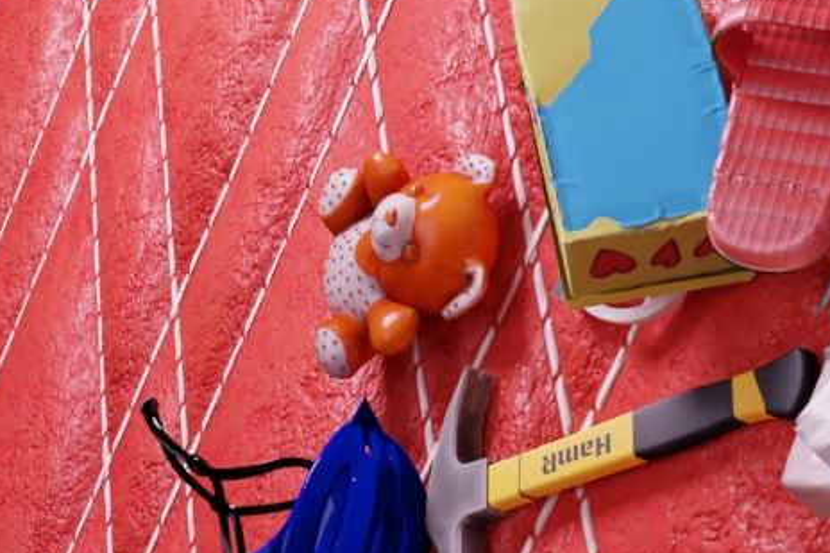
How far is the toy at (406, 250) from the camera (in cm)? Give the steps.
Edge pixels: (387, 152), (387, 357)
Real size ≈ 14.7 cm
Size in pixels = 357 - 152 = 205 px
Focal length ≈ 1640 px
Distance from the camera = focal length * real size / size in pixels = 1640 * 14.7 / 205 = 117.6 cm
